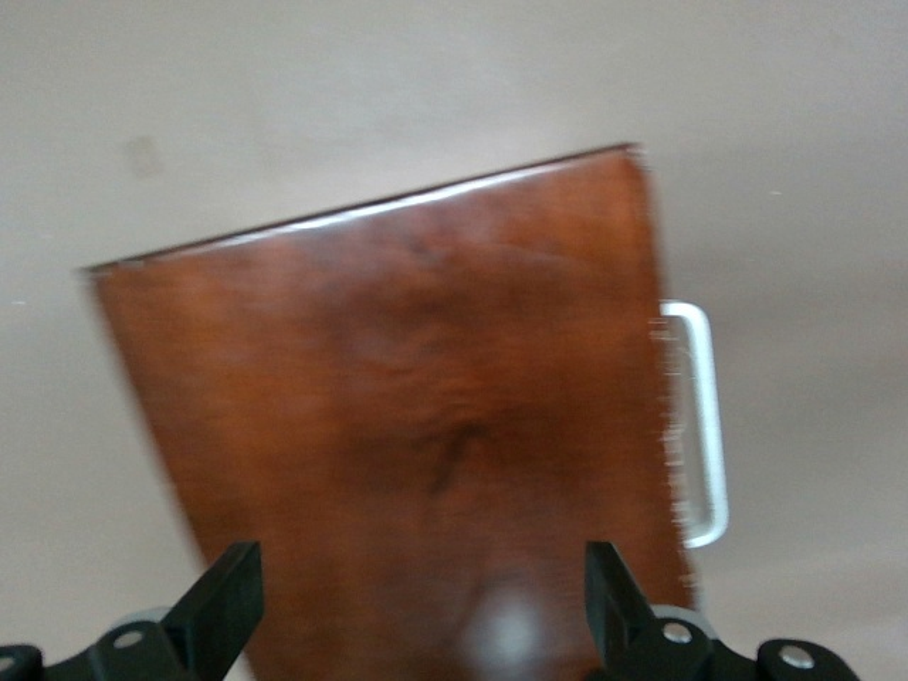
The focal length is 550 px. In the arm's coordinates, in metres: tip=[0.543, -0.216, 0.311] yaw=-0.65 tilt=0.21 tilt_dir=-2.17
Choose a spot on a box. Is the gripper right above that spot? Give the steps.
Box: pixel (413, 427)
Spot straight below the gripper: (434, 407)
Error right in the image ~ -0.011 m
Error up in the image ~ -0.011 m
Image right, in the arm's axes = (cos(yaw), sin(yaw)) = (cos(-0.65), sin(-0.65)) = (0.796, -0.605)
Image up, in the arm's axes = (-sin(yaw), cos(yaw)) = (0.605, 0.796)
Move = error right * image right + error up * image up = -0.011 * (0.796, -0.605) + (-0.011) * (0.605, 0.796) = (-0.015, -0.002) m
Target = tip + move = (0.543, -0.216) + (-0.015, -0.002) = (0.528, -0.218) m
Length of the move = sqrt((-0.015)**2 + (-0.002)**2) = 0.015 m
Lined up (within 0.02 m)? 0.015 < 0.02, so yes
